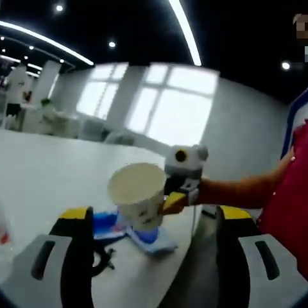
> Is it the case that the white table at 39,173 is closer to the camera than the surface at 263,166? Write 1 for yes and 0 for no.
1
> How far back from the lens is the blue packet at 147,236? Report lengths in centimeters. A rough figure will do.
34
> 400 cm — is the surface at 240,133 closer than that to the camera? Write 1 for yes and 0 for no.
1
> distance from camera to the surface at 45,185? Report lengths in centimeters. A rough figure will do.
36
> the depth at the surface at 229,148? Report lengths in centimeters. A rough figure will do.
219
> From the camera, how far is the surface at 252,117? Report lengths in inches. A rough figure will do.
78
